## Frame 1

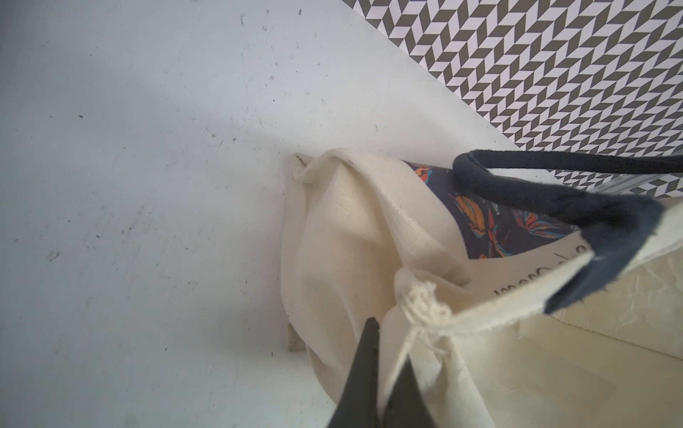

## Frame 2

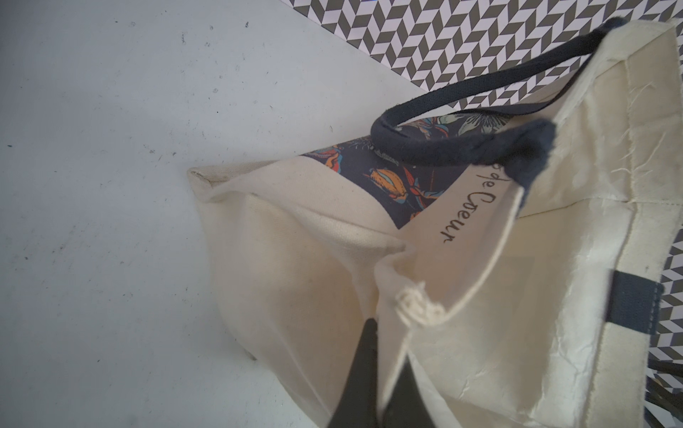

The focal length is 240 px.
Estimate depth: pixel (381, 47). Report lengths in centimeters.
about 46.8 centimeters
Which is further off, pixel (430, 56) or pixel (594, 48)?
pixel (430, 56)
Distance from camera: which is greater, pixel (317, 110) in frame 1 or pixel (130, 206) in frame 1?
pixel (317, 110) in frame 1
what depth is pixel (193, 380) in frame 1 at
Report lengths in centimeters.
about 16.0 centimeters
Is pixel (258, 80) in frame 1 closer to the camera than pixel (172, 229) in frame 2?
nope
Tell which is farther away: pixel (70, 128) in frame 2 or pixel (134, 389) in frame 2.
pixel (70, 128) in frame 2
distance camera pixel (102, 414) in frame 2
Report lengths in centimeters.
about 15.0 centimeters
